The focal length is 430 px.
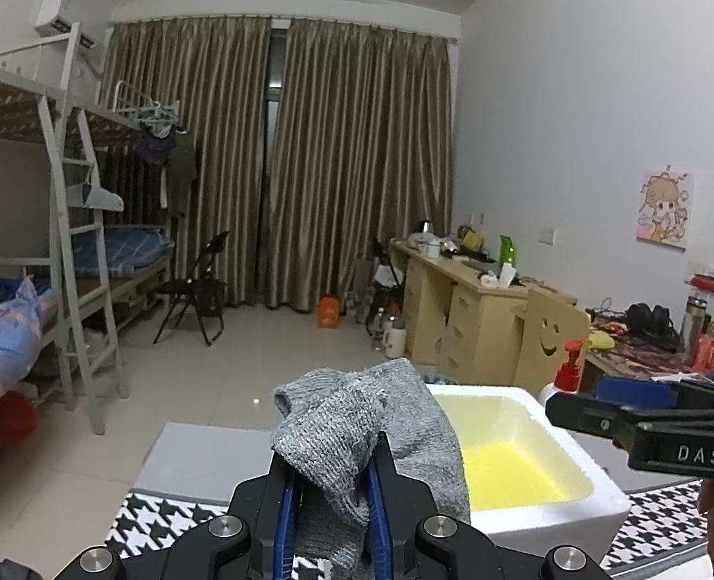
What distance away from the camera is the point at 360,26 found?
11.288 feet

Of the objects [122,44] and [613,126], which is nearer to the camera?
[613,126]

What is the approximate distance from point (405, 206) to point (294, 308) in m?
1.378

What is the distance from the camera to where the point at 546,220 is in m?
2.301

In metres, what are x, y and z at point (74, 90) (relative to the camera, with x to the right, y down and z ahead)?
(-2.377, -1.815, 2.809)

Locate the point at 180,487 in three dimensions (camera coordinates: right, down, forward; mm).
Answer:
(-187, 208, 392)

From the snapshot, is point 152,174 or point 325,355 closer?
point 325,355

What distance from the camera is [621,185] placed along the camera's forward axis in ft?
5.435

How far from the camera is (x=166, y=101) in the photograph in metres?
3.319

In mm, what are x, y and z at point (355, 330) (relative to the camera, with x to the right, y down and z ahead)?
(-8, 335, 3491)

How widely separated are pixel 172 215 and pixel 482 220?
8.355 ft

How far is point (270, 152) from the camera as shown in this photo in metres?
3.698

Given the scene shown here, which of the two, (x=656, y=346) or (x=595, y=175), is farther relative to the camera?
(x=595, y=175)

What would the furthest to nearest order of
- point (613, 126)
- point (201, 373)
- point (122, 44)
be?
point (122, 44)
point (201, 373)
point (613, 126)

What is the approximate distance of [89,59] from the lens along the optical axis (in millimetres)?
2910

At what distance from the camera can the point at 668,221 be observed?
53.67 inches

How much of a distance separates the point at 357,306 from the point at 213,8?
313.5cm

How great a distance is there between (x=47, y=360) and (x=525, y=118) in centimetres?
319.4

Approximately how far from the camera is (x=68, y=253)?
1394 millimetres

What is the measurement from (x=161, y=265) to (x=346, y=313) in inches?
65.64

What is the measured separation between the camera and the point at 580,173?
1975 millimetres

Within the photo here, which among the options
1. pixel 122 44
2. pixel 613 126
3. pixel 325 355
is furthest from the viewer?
pixel 122 44

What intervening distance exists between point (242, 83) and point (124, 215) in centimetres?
159.4
